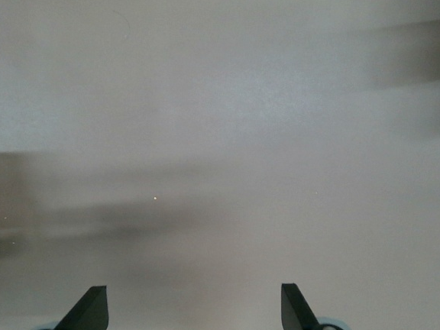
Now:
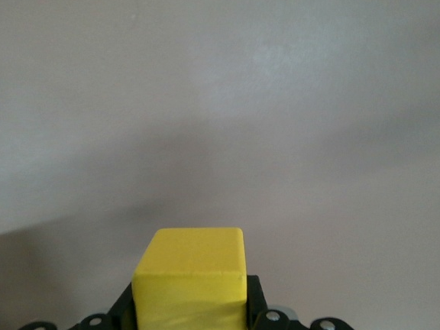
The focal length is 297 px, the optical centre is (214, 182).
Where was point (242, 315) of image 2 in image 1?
moved
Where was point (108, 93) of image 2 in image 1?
[99, 74]
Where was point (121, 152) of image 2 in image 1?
[97, 113]
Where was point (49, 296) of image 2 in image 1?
[19, 201]
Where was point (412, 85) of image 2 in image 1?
[288, 119]
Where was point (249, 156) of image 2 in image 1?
[178, 138]
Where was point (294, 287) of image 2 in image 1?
[190, 237]
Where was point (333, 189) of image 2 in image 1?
[228, 173]
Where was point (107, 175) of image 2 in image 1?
[84, 126]
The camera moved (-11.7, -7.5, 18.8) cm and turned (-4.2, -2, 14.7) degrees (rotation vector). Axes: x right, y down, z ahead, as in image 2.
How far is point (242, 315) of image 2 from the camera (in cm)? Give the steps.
In image 1: it moved, so can't triangulate
Estimated depth ≈ 13.4 cm
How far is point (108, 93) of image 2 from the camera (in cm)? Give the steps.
In image 1: (99, 74)
Lens distortion: small
Without the rotation = (99, 74) rotated by (4.2, 2, -14.7) degrees = (81, 83)
Parallax in x = 81 − 108 = -27 px
Pixels from centre = 81 − 214 = -133 px
Depth = (focal length × move right − pixels from centre × move ahead) / parallax = (297 × (-11.7) − (-133) × 18.8) / (-27) = (-3474.9 − (-2500.4)) / (-27) = -974.5 / (-27) = 36.1 cm
